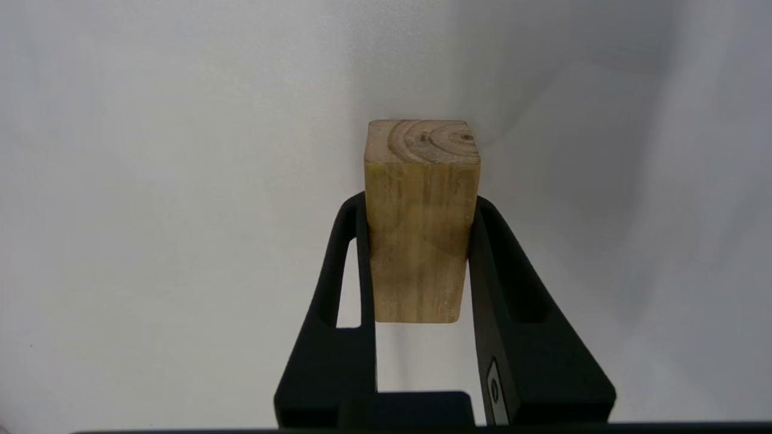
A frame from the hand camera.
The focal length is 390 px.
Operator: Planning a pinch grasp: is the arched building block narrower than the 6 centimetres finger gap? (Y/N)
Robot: Y
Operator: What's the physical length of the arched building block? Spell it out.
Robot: seven centimetres
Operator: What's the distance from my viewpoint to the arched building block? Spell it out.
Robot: eleven centimetres
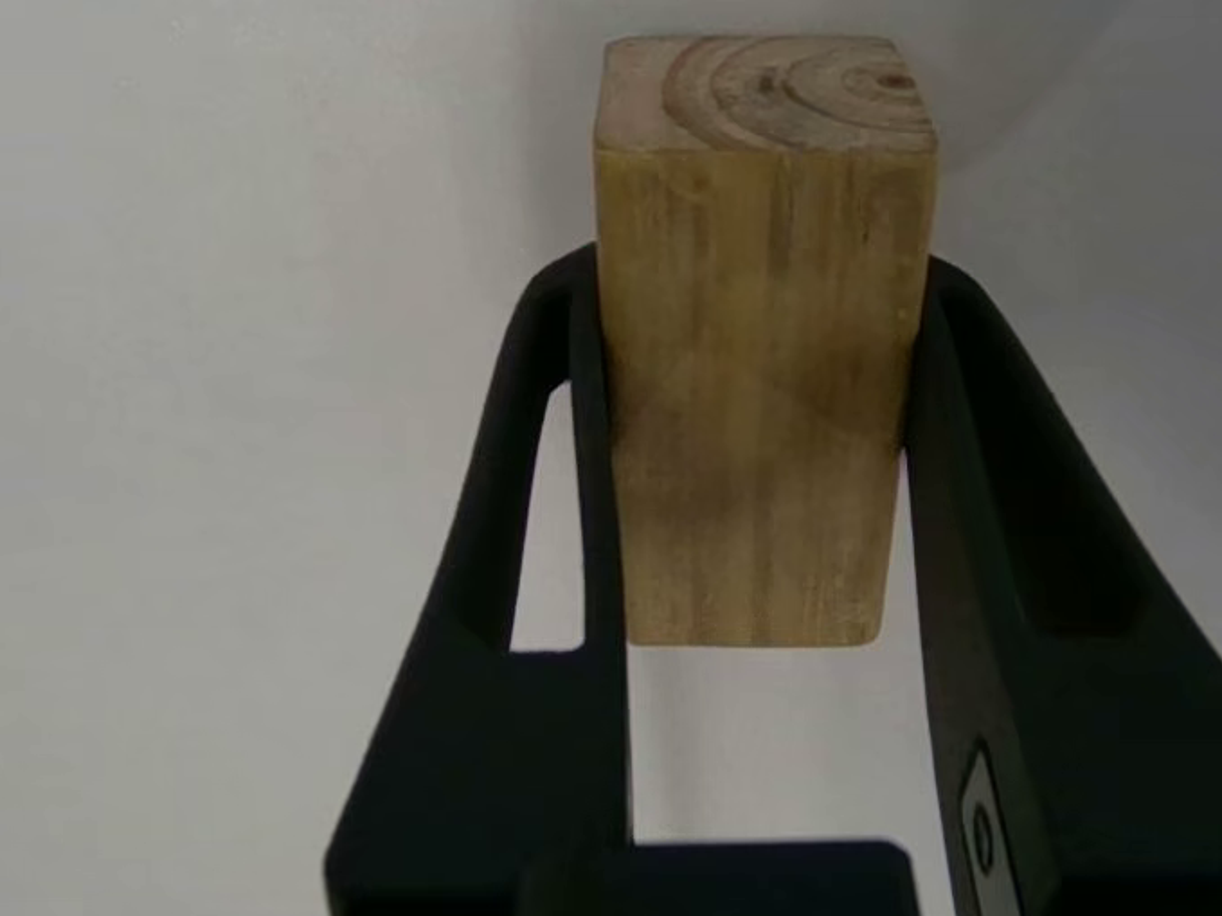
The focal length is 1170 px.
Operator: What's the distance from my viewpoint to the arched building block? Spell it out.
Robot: ten centimetres
